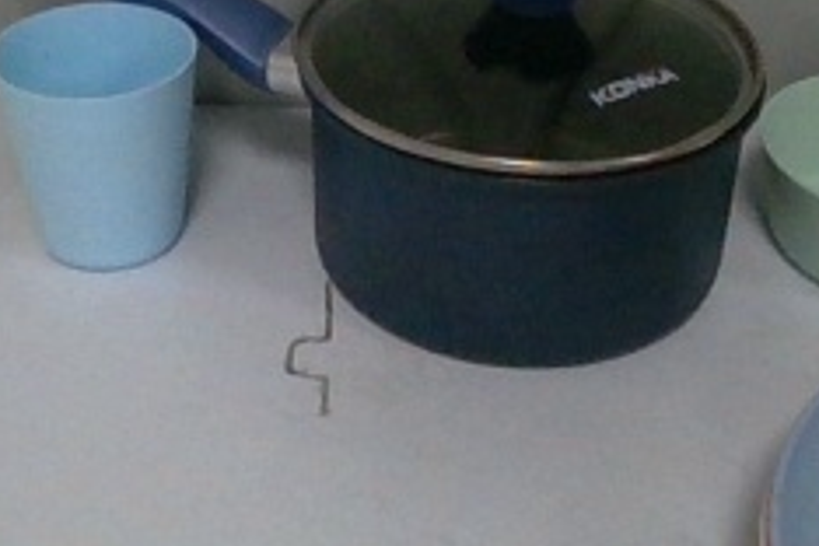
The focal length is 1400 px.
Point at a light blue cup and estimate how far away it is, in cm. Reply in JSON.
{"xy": [113, 180], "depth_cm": 51.7}
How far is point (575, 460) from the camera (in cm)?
46.1
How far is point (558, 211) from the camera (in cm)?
45.7
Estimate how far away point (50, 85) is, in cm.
55.0
